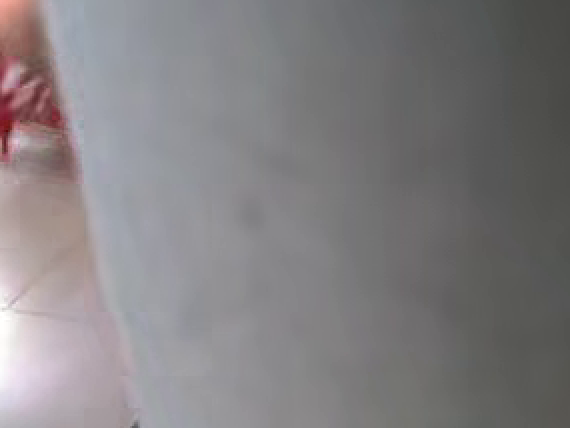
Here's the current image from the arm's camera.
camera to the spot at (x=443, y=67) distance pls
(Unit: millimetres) 44 mm
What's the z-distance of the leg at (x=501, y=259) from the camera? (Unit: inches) 1.8 in
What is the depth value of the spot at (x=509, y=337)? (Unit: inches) 1.9 in
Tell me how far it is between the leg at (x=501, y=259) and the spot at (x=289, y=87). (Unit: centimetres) 1.6 cm
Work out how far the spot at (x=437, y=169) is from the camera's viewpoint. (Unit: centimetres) 4.6 cm
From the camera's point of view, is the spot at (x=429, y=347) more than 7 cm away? no
